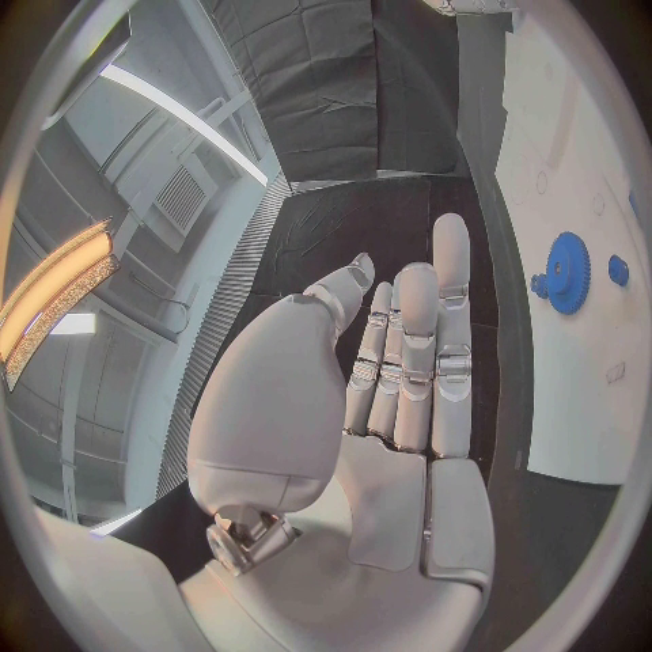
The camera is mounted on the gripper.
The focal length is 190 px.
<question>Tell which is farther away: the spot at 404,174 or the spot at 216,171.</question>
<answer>The spot at 216,171</answer>
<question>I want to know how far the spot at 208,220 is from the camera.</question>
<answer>Approximately 183 centimetres</answer>
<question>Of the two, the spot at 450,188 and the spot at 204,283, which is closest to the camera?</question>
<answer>The spot at 450,188</answer>
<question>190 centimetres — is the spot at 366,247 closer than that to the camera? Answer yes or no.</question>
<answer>Yes</answer>
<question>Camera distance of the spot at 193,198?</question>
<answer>Approximately 157 centimetres</answer>
